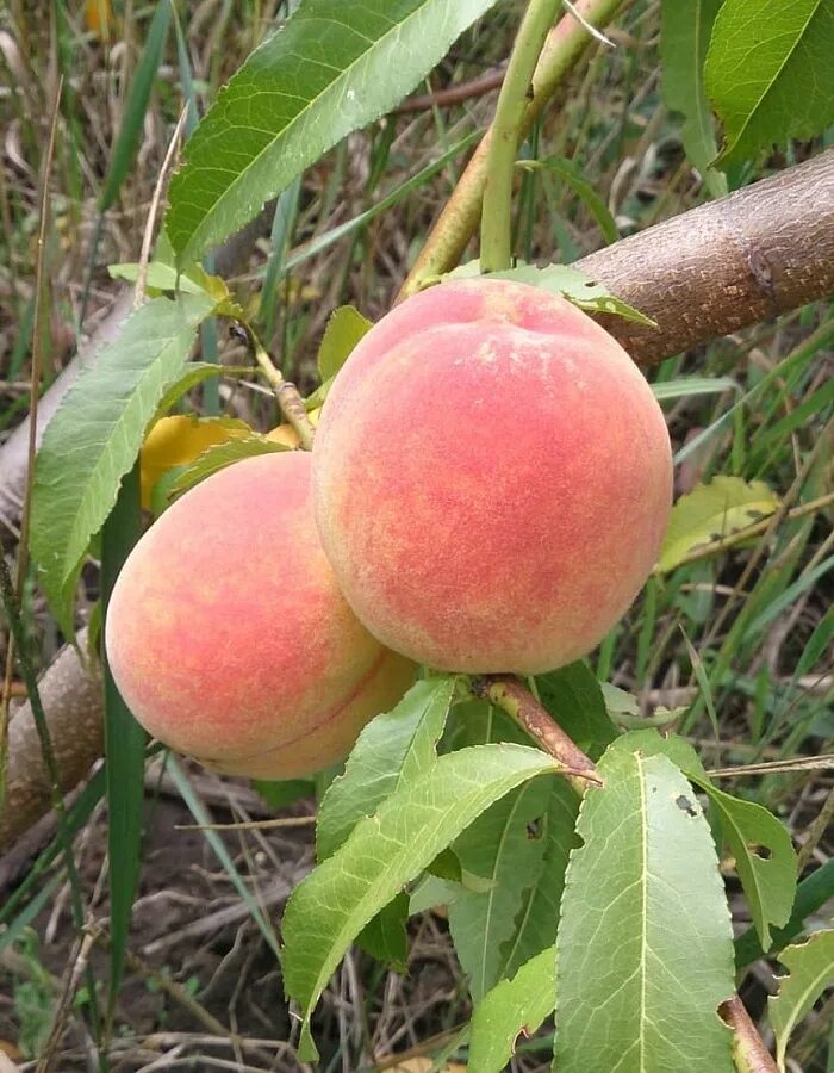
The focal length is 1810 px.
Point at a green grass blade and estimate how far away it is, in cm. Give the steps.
Position in the image: (120, 748)
Opposite edges: (111, 1015), (135, 466)
Size in the image = sqrt((135 - 111)^2 + (1015 - 466)^2) = 550 px
True size: about 11.8 cm
Depth = focal length * true size / size in the image = 1810 * 11.8 / 550 = 38.8 cm
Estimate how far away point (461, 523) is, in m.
0.300
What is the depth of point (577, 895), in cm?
27.5
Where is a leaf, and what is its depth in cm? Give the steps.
Position in the image: (104, 438)
Opposite edges: (39, 581), (168, 299)
Size in the image = sqrt((168 - 39)^2 + (581 - 299)^2) = 310 px
True size: about 6.4 cm
Depth = focal length * true size / size in the image = 1810 * 6.4 / 310 = 37.4 cm
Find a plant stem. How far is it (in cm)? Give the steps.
Position in the image: (537, 725)
Opposite edges: (479, 675), (601, 785)
Size in the image = sqrt((601 - 479)^2 + (785 - 675)^2) = 164 px
True size: about 2.8 cm
Depth = focal length * true size / size in the image = 1810 * 2.8 / 164 = 30.9 cm
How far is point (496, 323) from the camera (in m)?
0.316
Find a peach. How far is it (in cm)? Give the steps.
Position in the image: (492, 479)
Opposite edges: (478, 279), (503, 669)
Size in the image = sqrt((503 - 478)^2 + (669 - 279)^2) = 391 px
True size: about 6.6 cm
Depth = focal length * true size / size in the image = 1810 * 6.6 / 391 = 30.6 cm
